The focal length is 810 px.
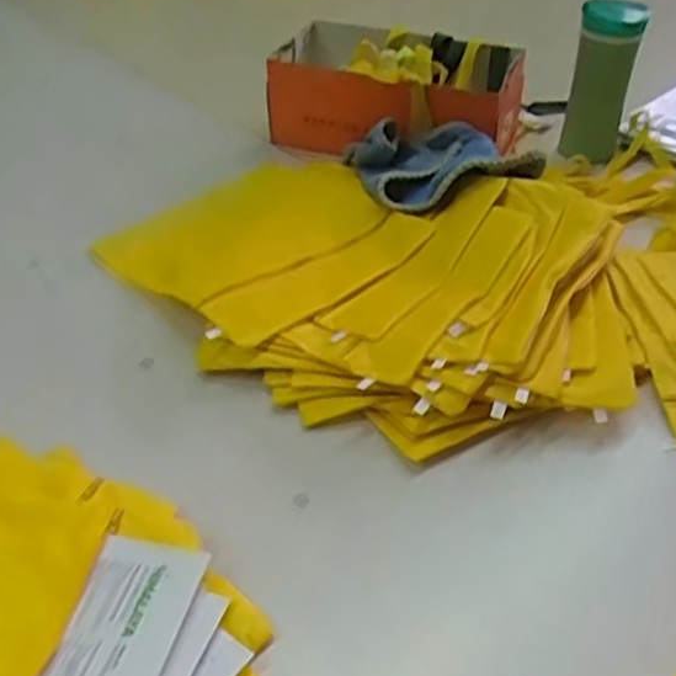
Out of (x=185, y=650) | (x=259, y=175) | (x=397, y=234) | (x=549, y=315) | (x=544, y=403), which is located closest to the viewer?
(x=185, y=650)

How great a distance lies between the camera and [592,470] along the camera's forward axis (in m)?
0.67

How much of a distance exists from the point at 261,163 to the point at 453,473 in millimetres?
576

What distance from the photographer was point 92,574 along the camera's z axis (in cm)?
57.2

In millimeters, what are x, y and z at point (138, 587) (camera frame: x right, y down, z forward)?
(-137, 172, 557)

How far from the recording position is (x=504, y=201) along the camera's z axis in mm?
852

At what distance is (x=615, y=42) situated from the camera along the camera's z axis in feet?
3.28

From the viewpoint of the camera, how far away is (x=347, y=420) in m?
0.71

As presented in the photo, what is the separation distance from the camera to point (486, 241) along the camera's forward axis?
83.8 centimetres

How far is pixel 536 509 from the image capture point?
0.66m

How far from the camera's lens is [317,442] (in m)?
0.69

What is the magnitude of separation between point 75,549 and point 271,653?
164 millimetres

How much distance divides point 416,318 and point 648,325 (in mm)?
226

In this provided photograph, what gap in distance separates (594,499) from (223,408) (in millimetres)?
326

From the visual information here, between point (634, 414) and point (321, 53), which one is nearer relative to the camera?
point (634, 414)

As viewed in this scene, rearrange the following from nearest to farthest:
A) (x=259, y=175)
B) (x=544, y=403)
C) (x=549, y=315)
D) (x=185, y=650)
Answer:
(x=185, y=650) → (x=544, y=403) → (x=549, y=315) → (x=259, y=175)

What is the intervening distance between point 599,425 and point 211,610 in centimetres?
35.5

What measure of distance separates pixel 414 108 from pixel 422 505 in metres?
0.52

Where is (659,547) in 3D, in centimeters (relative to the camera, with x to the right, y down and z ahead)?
(25.5, 16.6, 63.9)

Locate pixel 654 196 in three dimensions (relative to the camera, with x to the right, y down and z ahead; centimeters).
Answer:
(39.4, -17.6, 101.3)

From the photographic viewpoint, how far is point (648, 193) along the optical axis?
102.8 cm

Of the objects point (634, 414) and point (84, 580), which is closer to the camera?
point (84, 580)

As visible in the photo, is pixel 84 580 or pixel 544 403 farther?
pixel 544 403
